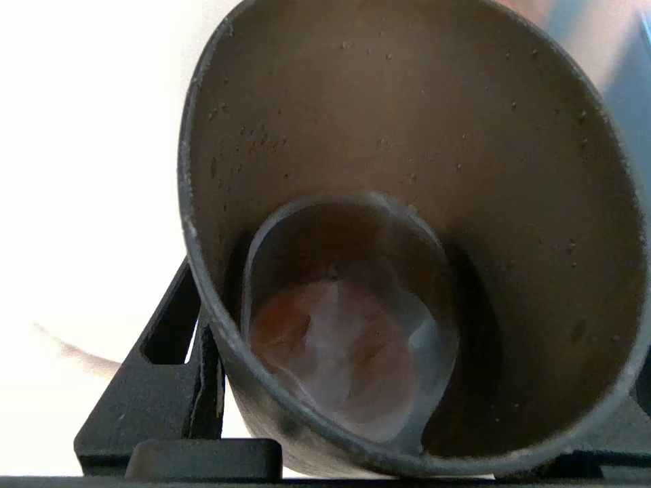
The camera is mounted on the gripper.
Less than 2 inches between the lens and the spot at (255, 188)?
no
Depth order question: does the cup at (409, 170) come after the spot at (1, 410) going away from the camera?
no
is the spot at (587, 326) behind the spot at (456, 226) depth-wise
no
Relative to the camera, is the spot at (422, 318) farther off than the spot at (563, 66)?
yes
